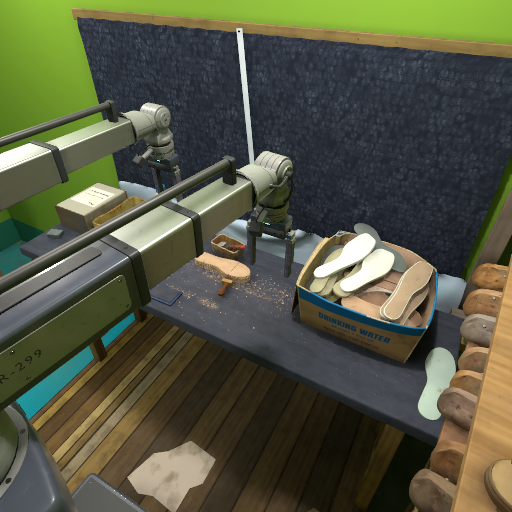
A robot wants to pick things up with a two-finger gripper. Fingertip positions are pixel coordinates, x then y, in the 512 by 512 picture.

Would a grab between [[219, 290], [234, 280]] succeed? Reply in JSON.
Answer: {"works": false, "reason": "blocked"}

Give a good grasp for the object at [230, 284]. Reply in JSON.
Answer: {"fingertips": [[216, 285], [237, 288]]}

